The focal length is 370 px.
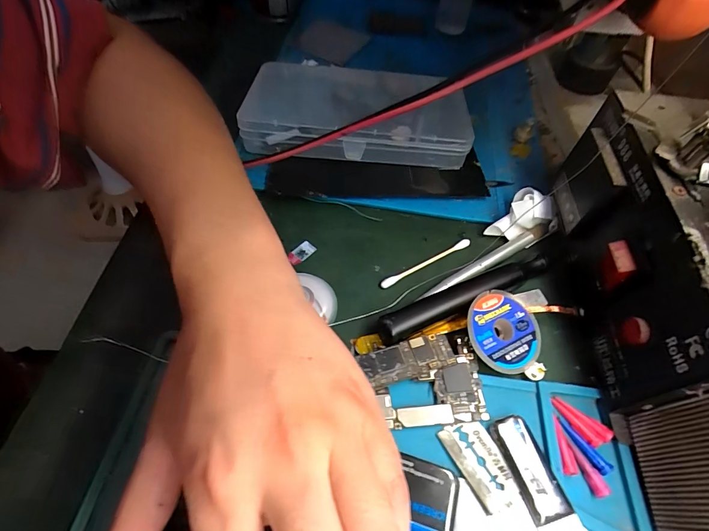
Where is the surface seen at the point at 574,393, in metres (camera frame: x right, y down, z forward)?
(0.117, 0.068, 0.197)

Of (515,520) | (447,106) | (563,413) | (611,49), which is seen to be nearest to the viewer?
(515,520)

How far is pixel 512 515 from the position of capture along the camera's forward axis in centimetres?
16.5

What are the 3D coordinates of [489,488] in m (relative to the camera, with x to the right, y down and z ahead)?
(0.062, 0.102, 0.170)

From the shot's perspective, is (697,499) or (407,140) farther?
(407,140)

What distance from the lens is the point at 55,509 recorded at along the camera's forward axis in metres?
0.162

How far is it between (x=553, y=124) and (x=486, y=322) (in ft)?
0.756

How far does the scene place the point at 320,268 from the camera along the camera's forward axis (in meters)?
0.237

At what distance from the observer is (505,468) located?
0.575 ft

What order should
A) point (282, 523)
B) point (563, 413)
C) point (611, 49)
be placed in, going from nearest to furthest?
1. point (282, 523)
2. point (563, 413)
3. point (611, 49)

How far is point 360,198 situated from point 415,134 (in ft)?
0.196

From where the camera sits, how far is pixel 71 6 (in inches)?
8.77

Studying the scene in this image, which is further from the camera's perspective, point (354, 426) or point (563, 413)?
point (563, 413)

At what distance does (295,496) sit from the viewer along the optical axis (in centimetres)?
11.7

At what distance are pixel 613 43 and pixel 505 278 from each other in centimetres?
23.4

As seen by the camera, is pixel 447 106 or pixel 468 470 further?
pixel 447 106

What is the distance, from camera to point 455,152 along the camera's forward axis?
272mm

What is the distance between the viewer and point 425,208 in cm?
26.8

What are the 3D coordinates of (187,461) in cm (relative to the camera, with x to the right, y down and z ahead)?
(-5.5, 6.5, 12.3)

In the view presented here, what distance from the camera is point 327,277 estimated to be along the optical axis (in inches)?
9.21

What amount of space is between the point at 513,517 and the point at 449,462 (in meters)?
0.033

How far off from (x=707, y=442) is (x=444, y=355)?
111mm
